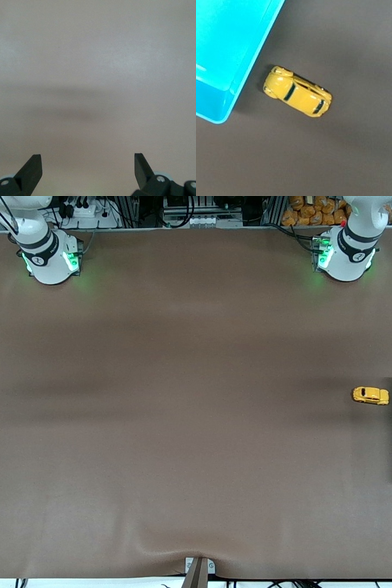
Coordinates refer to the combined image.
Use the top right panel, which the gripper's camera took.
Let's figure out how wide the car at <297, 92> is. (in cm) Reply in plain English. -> Edge to edge, the car at <297, 92> spans 5 cm.
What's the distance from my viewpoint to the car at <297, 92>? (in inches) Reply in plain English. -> The car at <297, 92> lies at roughly 19 in from the camera.
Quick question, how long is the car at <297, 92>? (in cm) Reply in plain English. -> The longest side of the car at <297, 92> is approximately 10 cm.
